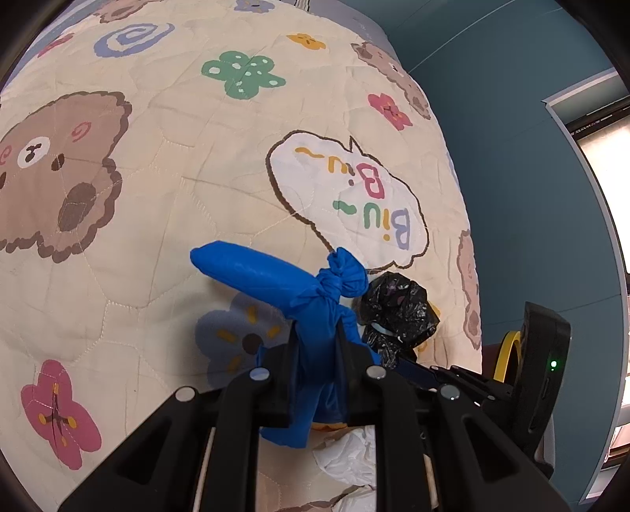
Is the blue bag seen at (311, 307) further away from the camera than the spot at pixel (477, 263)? No.
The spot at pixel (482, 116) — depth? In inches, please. ~25.9 in.
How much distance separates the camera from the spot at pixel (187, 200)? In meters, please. ~0.155 m.
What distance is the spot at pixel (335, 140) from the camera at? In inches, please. ~9.3 in.
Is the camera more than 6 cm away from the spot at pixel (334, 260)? Yes.
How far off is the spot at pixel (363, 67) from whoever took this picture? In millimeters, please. ~301 mm.
